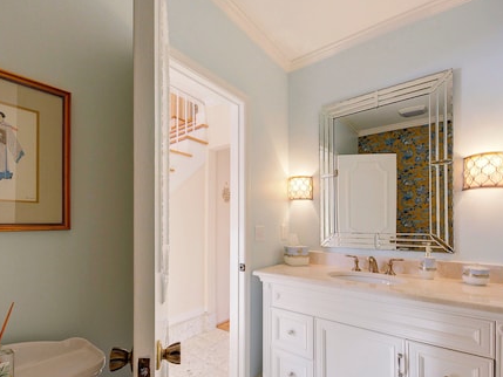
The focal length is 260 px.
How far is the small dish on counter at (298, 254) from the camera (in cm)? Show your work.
Endpoints: (283, 255), (309, 255)
Real size ≈ 20.4 cm
Apparent size = 309 - 283 = 26 px
Depth = focal length * real size / apparent size = 260 * 20.4 / 26 = 204.0 cm
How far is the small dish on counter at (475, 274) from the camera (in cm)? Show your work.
Endpoints: (462, 275), (489, 275)
Real size ≈ 14.5 cm
Apparent size = 489 - 462 = 27 px
Depth = focal length * real size / apparent size = 260 * 14.5 / 27 = 139.6 cm
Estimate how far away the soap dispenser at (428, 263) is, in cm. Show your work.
Endpoints: (430, 245), (424, 278)
Real size ≈ 20.3 cm
Apparent size = sqrt((430 - 424)^2 + (278 - 245)^2) = 34 px
Depth = focal length * real size / apparent size = 260 * 20.3 / 34 = 155.2 cm
